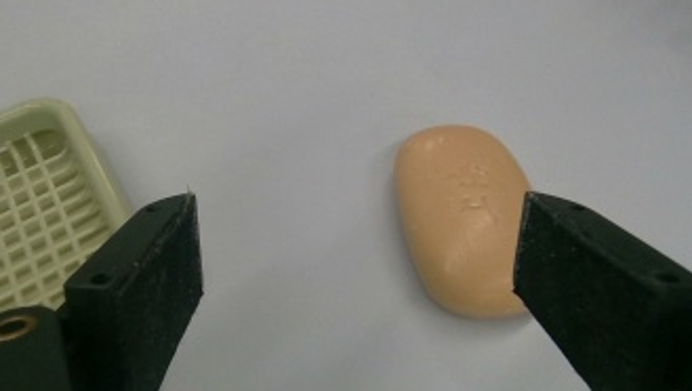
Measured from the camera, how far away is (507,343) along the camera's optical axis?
0.588 feet

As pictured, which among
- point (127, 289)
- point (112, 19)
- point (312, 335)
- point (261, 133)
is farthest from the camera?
point (112, 19)

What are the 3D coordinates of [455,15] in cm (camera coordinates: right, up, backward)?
(6.8, 11.3, -29.3)

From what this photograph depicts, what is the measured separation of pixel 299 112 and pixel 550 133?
0.129m

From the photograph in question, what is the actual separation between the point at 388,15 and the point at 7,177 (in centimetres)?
23.0

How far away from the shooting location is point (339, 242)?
0.201 metres

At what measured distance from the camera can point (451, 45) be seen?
277 mm

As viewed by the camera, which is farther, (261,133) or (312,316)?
(261,133)

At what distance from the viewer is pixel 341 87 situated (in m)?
0.255

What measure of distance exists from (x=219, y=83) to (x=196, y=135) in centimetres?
4.0

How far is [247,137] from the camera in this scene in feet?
0.769

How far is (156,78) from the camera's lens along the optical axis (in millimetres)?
258

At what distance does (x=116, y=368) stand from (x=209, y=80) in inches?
8.57

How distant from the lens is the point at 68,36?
279 mm

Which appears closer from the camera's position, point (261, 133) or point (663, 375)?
point (663, 375)

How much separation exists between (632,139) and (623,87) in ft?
0.126

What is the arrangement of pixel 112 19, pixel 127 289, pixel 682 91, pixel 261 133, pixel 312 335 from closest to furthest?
pixel 127 289 < pixel 312 335 < pixel 261 133 < pixel 682 91 < pixel 112 19

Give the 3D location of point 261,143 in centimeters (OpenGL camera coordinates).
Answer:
(-4.4, 2.6, -23.2)

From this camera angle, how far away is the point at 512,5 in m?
0.300

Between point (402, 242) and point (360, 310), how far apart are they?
36 mm

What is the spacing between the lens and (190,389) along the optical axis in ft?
0.543

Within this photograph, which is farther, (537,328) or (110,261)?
(537,328)

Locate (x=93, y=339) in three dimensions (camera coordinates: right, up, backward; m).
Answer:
(-0.037, -0.021, -0.064)
